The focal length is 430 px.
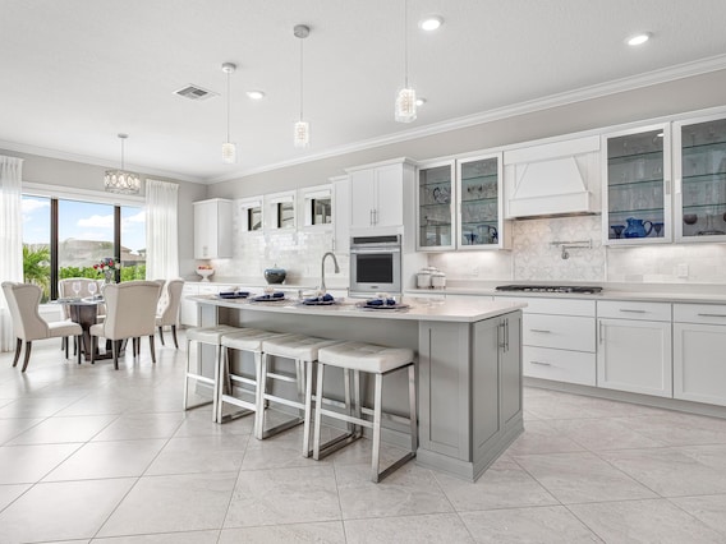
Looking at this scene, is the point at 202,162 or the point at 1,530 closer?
the point at 1,530

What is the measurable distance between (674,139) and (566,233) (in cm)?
113

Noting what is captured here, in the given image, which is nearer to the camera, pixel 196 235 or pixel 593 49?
pixel 593 49

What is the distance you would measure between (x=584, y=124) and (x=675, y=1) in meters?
1.43

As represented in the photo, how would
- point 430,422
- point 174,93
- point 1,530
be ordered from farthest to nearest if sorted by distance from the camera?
point 174,93
point 430,422
point 1,530

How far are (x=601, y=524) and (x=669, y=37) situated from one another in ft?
11.1

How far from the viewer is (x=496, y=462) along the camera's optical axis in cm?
255

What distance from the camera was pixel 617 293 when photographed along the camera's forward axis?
4049 millimetres

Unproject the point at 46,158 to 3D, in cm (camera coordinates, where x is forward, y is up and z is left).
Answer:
(602, 162, 452)

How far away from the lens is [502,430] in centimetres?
271

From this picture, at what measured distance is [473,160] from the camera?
15.3 feet

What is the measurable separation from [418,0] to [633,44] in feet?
5.88

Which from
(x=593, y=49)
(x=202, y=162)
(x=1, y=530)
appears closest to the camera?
(x=1, y=530)

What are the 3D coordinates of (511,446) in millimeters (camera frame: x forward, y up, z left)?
(2790, -1104, -938)

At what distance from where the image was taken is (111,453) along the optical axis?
2.57 m

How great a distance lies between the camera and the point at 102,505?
2.02 metres

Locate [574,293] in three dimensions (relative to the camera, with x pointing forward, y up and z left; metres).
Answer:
(3.87, -0.18, -1.84)

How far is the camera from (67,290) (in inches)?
221

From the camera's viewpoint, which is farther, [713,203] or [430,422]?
[713,203]

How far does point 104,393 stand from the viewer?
12.4 ft

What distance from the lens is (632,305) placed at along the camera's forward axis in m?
3.57

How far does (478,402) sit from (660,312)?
2.00 m

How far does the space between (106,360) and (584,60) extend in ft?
19.1
